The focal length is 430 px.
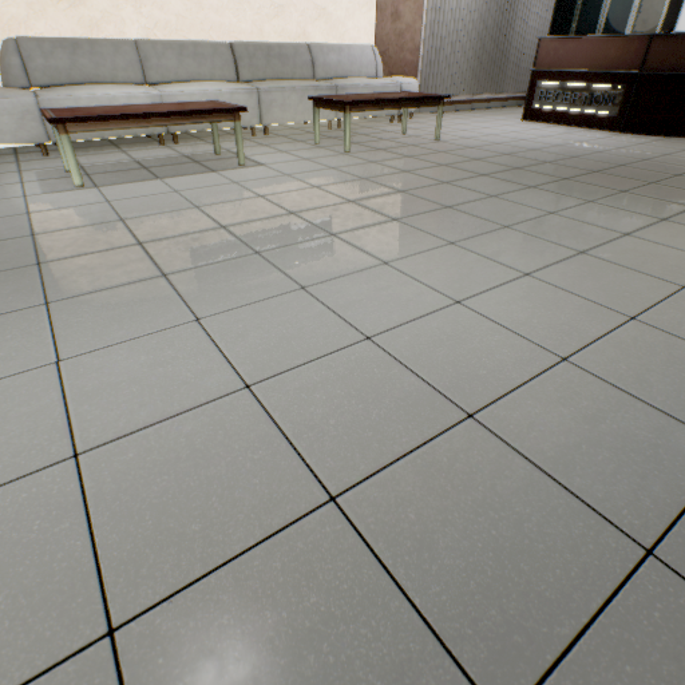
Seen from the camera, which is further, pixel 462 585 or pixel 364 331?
pixel 364 331

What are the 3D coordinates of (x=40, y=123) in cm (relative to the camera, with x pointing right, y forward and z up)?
(-310, 420, 226)

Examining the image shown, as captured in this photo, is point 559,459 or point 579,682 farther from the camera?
point 559,459

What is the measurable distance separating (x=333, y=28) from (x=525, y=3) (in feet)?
14.7

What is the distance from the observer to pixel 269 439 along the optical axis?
1.24m

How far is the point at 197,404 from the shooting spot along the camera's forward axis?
135 centimetres

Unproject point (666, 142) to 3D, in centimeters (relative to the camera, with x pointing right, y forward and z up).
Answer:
(416, 535, 259)

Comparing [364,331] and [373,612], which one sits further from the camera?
[364,331]

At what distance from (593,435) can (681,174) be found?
4.04m

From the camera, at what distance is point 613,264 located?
2238 millimetres

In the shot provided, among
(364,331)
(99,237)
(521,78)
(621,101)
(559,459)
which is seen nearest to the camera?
(559,459)

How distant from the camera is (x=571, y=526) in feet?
3.39

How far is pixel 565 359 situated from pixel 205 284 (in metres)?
1.56

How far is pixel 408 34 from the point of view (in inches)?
275

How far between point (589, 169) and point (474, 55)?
5391 millimetres

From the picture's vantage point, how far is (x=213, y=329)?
1691mm

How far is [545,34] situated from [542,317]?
33.0ft

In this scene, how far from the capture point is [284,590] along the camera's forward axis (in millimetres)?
911

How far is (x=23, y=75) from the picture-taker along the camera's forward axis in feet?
14.3

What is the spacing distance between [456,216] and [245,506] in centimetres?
242

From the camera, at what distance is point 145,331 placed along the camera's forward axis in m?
1.68

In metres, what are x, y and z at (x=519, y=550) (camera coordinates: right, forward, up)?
(0.39, 0.99, -0.45)

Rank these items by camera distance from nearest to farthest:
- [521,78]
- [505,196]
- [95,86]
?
[505,196] → [95,86] → [521,78]
